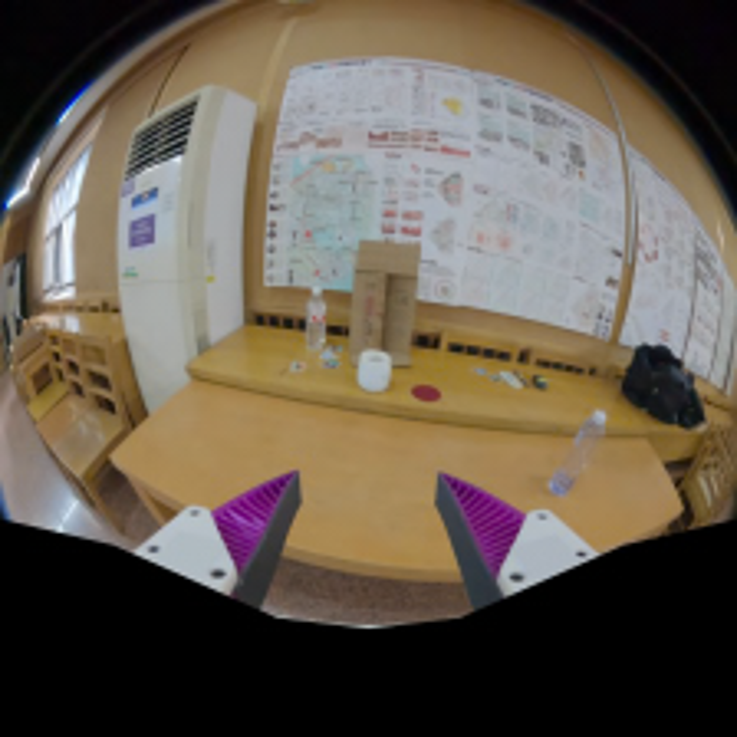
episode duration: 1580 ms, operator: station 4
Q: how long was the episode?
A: 1580 ms
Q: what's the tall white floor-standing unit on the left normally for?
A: Cooling or heating the room
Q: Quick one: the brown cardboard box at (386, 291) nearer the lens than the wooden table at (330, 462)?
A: No
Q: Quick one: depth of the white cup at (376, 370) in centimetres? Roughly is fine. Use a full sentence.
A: The estimated depth of the white cup at (376, 370) from the camera is 79 centimeters.
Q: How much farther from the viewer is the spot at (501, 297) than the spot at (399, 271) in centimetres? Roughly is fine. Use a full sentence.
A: The depth of the spot at (501, 297) exceeds that of the spot at (399, 271) by 15 centimeters.
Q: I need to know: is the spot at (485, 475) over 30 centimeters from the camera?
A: Yes
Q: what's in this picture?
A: A fisheye view of a two-jaw gripper with purple ribbed fingers in front of wooden tables holding various items, with large printed posters on the wall behind.
